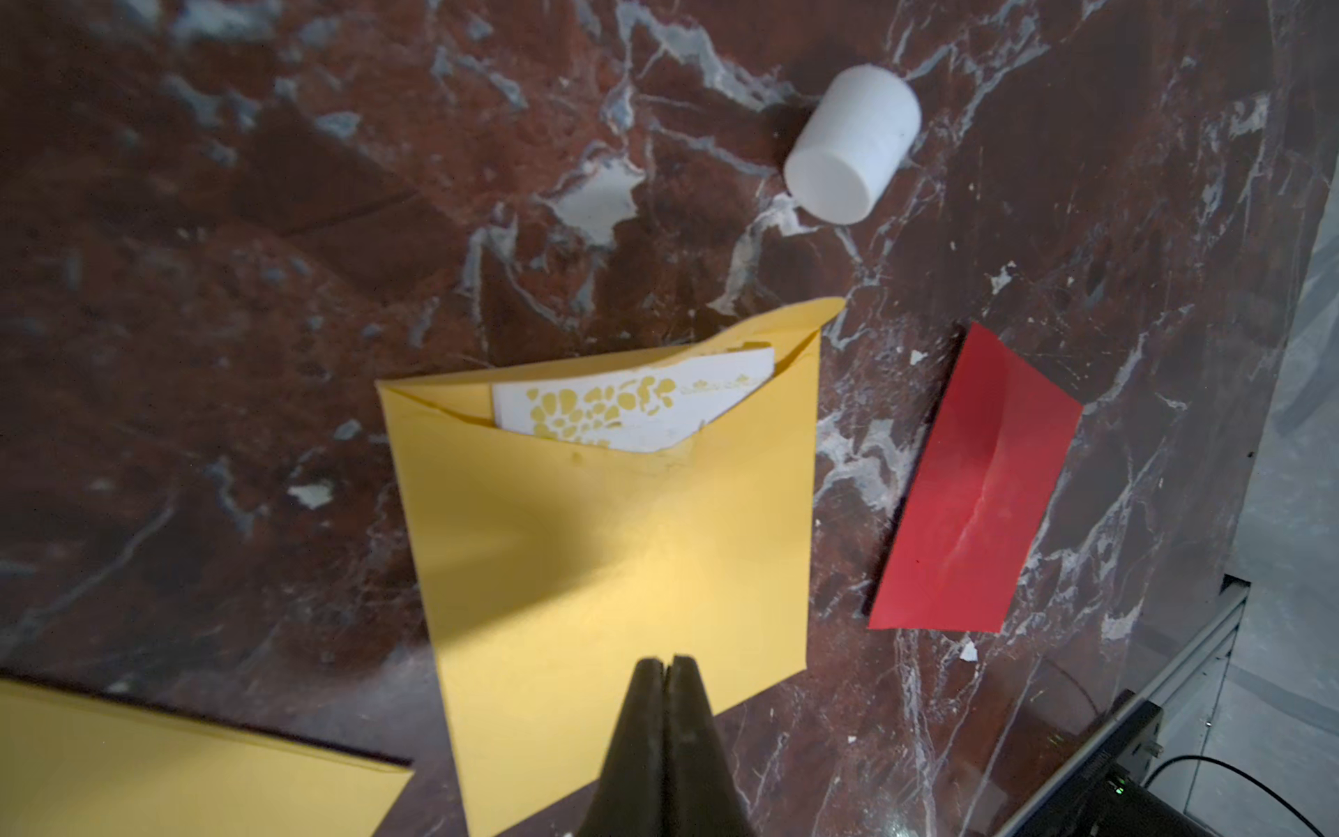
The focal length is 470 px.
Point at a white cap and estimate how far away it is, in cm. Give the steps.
Pixel: (862, 129)
Endpoints: (810, 118), (896, 170)
Size in the image = √((896 − 810)² + (170 − 118)²) = 100 px
Physical size ≈ 2.3 cm
Distance = focal length × physical size / size in the image = 470 × 2.3 / 100 = 10.8 cm
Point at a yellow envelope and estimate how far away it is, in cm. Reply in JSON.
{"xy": [202, 792], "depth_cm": 8.8}
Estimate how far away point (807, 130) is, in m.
0.110
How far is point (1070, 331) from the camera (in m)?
0.207
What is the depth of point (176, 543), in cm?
8.0
